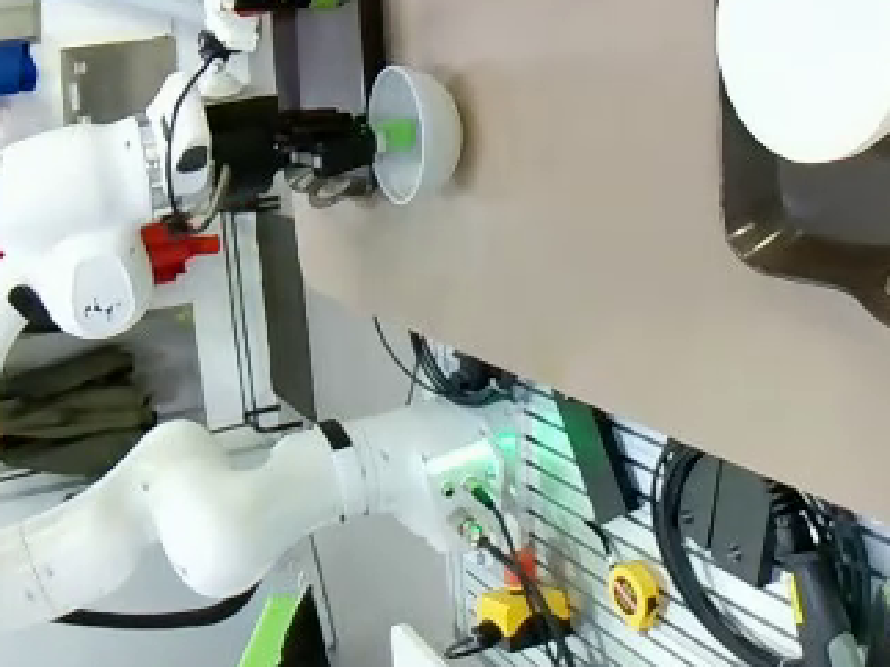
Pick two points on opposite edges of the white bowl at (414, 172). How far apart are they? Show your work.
True span ≈ 9.9 cm
Edges: (408, 70), (424, 193)
Span in pixels = √((424 - 408)² + (193 - 70)²) = 124 px
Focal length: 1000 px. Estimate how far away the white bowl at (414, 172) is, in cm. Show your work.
Depth = focal length · true span / span in pixels = 1000 · 9.9 / 124 = 79.8 cm
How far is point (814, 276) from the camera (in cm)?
47.1
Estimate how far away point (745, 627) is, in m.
0.83
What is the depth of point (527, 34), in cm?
69.1
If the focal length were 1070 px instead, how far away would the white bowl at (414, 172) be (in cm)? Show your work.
Depth = focal length · true span / span in pixels = 1070 · 9.9 / 124 = 85.4 cm
